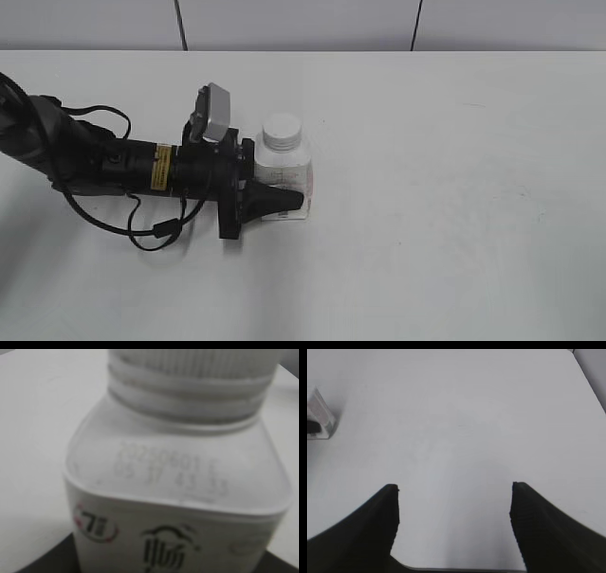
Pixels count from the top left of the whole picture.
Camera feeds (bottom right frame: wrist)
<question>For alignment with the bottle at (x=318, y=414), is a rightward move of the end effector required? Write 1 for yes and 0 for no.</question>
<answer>0</answer>
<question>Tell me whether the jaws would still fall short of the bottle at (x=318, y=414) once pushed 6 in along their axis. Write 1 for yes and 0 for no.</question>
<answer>1</answer>
